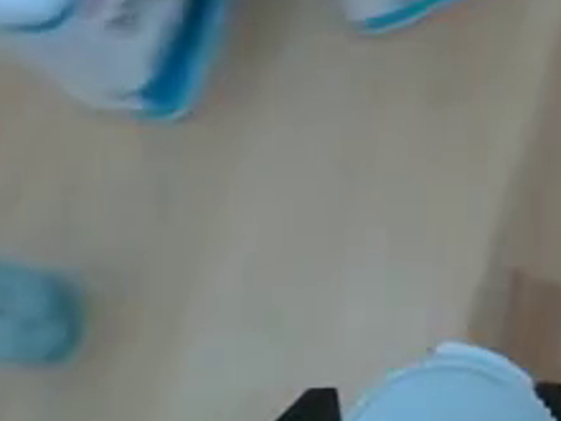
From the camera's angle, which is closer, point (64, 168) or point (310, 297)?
point (310, 297)

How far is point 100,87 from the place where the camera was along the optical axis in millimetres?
179

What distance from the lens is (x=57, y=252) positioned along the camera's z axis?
0.20m

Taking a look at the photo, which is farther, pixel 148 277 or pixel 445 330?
pixel 148 277

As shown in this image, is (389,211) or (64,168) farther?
(64,168)

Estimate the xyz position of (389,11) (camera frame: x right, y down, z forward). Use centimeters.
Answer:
(2.4, -4.2, 17.8)

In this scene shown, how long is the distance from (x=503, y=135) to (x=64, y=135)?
0.10 meters

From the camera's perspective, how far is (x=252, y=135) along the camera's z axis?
193 millimetres

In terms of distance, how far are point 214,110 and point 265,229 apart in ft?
0.10

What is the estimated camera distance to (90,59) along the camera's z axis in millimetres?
168

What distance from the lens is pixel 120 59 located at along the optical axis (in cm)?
17.2

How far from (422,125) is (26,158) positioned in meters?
0.10

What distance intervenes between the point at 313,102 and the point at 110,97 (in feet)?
0.15

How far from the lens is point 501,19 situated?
0.18 meters

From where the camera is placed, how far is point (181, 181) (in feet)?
0.64

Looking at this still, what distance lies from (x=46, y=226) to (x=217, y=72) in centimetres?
5.5

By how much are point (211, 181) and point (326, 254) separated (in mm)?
33

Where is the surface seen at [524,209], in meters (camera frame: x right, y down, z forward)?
(0.096, 0.000, 0.318)

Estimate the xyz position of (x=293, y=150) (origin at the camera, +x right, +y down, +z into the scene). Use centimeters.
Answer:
(0.3, -1.3, 18.9)

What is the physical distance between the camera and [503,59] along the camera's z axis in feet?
0.59

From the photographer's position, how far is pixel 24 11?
14.9 centimetres
